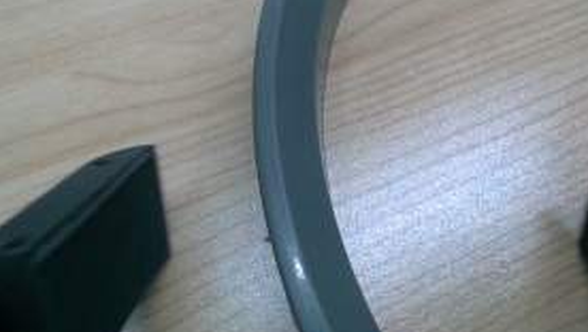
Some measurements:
[request] What depth would a depth sensor at the camera report for the spot at [222, 92]?
[reply] Roughly 0.117 metres
[request] dist the spot at [572, 262] to the spot at [197, 169]?
[reply] Roughly 0.085 metres
[request] What distance is the spot at [535, 228] from the camera at?
[reply] Roughly 0.095 metres
[request] Camera-to-spot at [320, 198] range?
[reply] Roughly 0.080 metres
[request] Find the distance between the spot at [559, 226] and the camera.
[reply] Roughly 0.095 metres
[request] What's the 3D distance the spot at [512, 301] to the spot at [222, 92]?
[reply] Roughly 0.082 metres
[request] Camera distance of the spot at [572, 262]?
[reply] Roughly 0.092 metres
